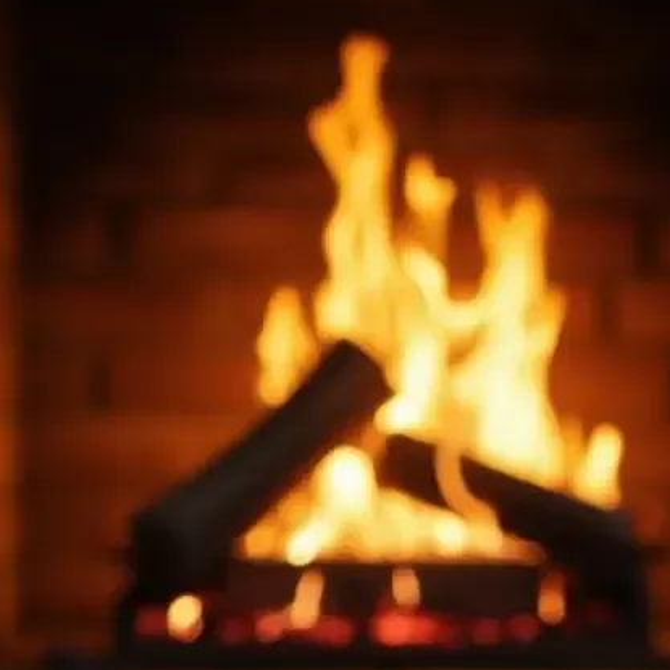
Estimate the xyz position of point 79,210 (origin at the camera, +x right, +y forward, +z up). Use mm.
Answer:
(-412, 3657, 200)

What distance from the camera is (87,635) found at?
11.7ft

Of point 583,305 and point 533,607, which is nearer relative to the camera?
point 533,607

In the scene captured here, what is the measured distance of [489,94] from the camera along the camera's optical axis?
12.0 ft

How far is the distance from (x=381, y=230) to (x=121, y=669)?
895 mm

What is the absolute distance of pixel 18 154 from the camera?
3.65m

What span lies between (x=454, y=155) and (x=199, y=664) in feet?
3.46

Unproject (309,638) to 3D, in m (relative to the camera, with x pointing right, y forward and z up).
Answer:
(-0.04, 3.01, -0.41)

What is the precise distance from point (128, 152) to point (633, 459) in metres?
0.96

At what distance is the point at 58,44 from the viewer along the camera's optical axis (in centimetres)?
367

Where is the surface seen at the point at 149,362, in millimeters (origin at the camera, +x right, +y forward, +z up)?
(-300, 3640, -45)

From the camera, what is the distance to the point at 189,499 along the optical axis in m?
3.03

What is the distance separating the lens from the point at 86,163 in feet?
12.0

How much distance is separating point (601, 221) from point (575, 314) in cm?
16

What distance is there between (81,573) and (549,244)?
93cm

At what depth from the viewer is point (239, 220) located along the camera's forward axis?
12.0ft

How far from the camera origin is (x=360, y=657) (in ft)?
9.78

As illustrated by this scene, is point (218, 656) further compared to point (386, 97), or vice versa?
point (386, 97)

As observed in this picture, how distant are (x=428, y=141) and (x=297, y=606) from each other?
0.89m

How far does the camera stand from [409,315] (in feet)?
11.2

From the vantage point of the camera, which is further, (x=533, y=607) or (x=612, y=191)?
(x=612, y=191)
